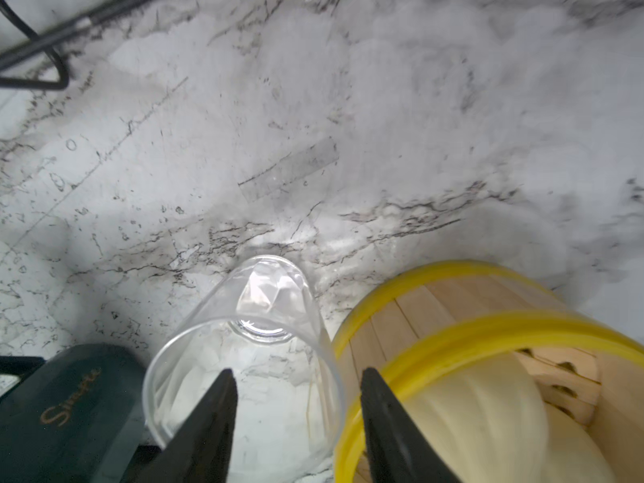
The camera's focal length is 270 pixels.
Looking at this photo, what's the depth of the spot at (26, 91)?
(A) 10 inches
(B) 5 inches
(B) 5 inches
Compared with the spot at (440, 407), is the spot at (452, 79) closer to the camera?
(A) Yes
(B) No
(B) No
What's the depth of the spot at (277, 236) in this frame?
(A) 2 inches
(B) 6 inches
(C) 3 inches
(B) 6 inches
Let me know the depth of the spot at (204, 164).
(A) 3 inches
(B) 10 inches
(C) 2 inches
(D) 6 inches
(D) 6 inches
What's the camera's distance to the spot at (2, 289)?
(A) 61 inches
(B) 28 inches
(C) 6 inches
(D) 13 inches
(C) 6 inches
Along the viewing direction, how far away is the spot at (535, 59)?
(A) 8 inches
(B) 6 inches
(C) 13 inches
(B) 6 inches
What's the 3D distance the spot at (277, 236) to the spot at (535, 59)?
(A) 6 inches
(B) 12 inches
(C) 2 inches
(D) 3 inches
(A) 6 inches
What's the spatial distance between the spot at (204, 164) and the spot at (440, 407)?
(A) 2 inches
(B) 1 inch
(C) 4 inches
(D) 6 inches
(D) 6 inches
